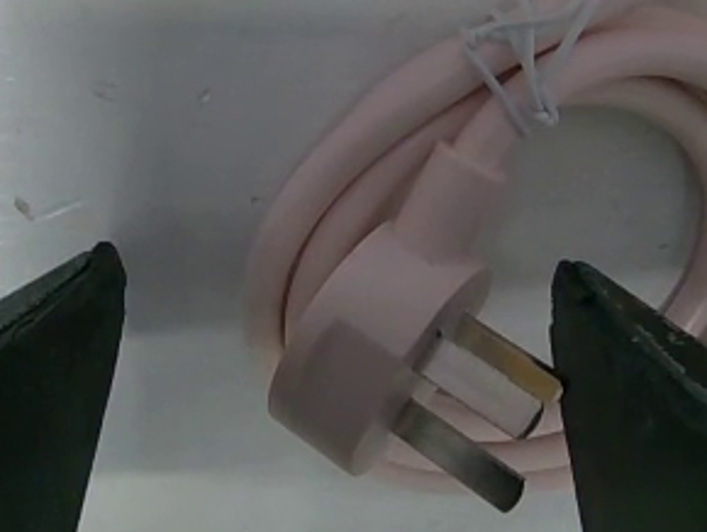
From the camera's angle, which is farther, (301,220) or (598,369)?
(301,220)

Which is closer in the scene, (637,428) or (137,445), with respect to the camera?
(637,428)

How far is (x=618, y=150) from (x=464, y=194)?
37 millimetres

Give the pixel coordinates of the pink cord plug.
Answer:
(381, 379)

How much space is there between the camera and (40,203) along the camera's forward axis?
0.486ft

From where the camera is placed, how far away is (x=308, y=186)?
144 millimetres

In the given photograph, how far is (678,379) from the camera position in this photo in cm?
9.7

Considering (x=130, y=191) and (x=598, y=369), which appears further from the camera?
(x=130, y=191)

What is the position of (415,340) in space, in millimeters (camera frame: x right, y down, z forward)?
(8, 10, 128)

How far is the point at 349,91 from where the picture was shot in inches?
5.65

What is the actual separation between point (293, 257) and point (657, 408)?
6.9cm

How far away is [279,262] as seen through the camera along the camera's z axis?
0.498 ft

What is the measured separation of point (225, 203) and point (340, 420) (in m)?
0.040

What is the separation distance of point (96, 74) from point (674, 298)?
0.350ft

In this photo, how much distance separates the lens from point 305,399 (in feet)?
0.439

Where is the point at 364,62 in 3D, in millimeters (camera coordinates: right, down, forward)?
(2, -31, 141)

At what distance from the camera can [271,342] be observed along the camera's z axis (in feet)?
0.533

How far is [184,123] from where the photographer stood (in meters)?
0.143
